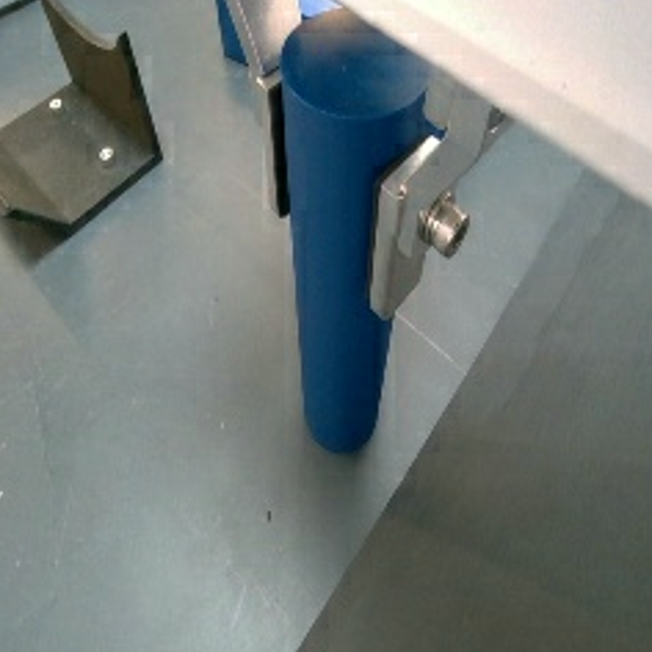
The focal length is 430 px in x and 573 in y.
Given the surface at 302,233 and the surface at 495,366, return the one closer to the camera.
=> the surface at 302,233
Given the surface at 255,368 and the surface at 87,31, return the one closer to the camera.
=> the surface at 255,368
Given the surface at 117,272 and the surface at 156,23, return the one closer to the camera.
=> the surface at 117,272
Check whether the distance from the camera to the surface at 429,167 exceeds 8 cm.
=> yep
